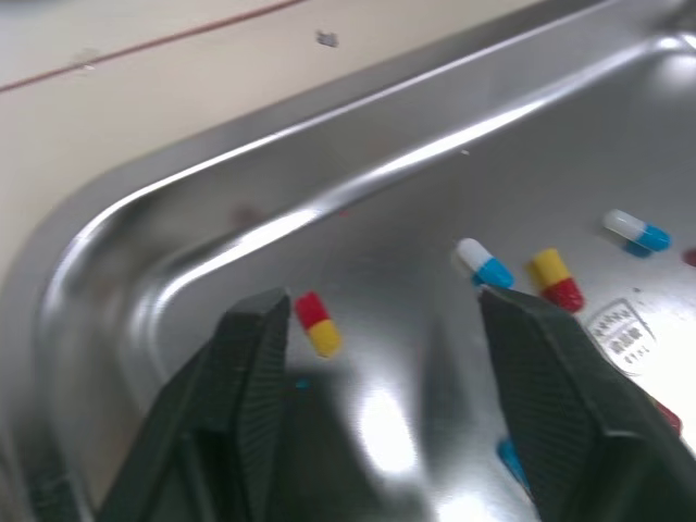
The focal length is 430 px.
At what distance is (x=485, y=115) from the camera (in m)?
0.160

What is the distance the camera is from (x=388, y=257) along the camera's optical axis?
0.134 m

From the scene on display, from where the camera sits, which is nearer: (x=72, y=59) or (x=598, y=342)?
(x=598, y=342)

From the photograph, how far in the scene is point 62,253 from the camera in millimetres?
102

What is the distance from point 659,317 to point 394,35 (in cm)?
14.1

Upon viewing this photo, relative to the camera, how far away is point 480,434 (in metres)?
0.115

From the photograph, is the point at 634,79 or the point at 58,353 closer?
the point at 58,353

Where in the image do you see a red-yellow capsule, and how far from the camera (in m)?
[319, 325], 0.121 m

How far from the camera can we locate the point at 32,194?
0.424 ft

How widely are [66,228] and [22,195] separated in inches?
1.63

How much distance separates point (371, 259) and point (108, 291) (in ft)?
0.242

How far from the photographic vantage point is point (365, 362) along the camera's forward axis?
120mm

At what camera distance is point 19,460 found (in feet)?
0.281

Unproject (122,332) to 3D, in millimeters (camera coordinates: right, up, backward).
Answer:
(-59, -18, -110)

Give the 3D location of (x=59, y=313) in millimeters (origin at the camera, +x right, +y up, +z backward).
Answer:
(-68, -12, -98)

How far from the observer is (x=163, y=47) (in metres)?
0.161

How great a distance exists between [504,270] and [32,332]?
4.91 inches

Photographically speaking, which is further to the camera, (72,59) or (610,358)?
(72,59)
